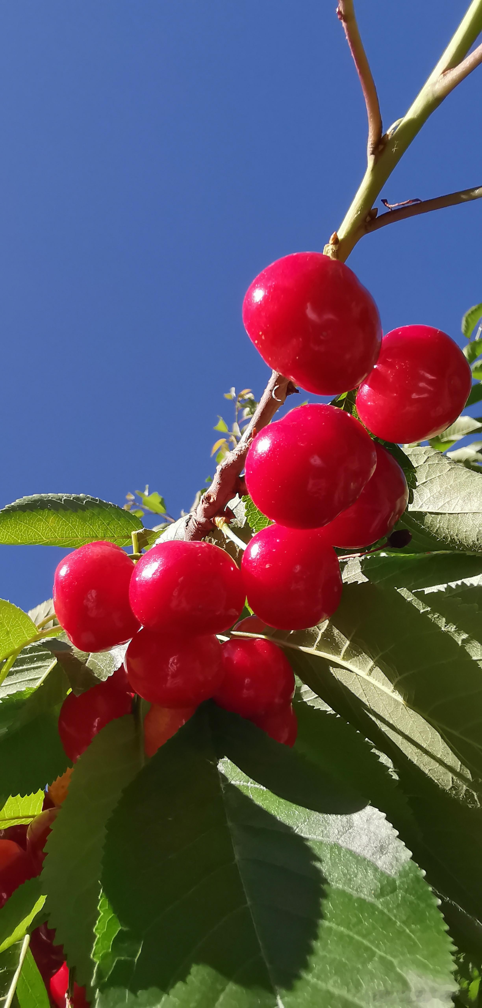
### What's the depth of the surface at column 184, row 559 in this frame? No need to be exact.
The camera is 0.14 metres from the surface at column 184, row 559.

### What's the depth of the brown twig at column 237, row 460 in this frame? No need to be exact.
The camera is 0.16 metres from the brown twig at column 237, row 460.

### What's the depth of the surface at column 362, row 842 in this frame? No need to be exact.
The camera is 0.13 metres from the surface at column 362, row 842.

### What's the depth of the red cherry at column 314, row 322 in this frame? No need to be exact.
The camera is 0.13 metres from the red cherry at column 314, row 322.

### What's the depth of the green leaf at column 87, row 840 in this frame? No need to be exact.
The camera is 0.14 metres from the green leaf at column 87, row 840.

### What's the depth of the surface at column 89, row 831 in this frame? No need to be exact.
The camera is 0.14 metres from the surface at column 89, row 831.

